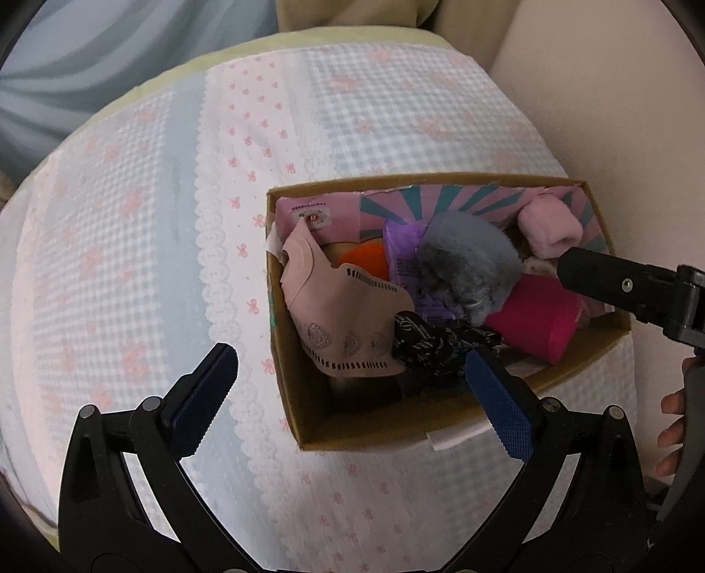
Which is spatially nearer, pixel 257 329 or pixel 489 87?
pixel 257 329

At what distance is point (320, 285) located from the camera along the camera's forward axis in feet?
0.535

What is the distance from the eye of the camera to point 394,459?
215mm

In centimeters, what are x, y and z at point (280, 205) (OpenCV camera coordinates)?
(-5.0, -4.6, 18.2)

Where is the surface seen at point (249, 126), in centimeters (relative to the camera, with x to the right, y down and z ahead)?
(-14.0, -19.8, 31.7)

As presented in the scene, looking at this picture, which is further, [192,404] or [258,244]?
[258,244]

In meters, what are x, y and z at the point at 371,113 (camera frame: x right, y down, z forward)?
(0.027, -0.217, 0.330)

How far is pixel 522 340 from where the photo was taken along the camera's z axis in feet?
0.603

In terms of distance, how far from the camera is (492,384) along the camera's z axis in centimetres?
8.3

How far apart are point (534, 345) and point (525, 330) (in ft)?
0.050

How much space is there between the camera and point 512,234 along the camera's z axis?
25.4 cm

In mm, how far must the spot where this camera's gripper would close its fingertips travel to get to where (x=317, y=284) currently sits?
47

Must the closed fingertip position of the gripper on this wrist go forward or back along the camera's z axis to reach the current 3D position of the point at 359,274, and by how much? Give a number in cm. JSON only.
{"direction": "forward", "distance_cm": 4.2}

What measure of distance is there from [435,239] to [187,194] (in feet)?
0.958

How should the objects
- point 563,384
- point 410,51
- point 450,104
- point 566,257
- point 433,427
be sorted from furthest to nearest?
1. point 410,51
2. point 450,104
3. point 563,384
4. point 433,427
5. point 566,257

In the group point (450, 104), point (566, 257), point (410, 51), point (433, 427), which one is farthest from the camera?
point (410, 51)

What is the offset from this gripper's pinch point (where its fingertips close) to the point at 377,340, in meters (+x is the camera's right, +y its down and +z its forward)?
(0.017, 0.012, 0.048)

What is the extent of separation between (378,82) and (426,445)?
48.7cm

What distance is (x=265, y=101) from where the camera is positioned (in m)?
0.331

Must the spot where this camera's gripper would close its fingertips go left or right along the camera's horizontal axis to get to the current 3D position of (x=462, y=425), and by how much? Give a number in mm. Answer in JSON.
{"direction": "right", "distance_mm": 70}

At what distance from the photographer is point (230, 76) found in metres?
0.347

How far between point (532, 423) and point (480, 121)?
1.380 feet

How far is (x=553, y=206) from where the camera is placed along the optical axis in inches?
8.13

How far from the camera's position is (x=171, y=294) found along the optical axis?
0.828 feet

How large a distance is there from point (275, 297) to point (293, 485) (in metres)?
0.201

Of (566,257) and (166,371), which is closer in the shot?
(566,257)

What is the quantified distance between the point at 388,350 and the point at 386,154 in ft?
0.765
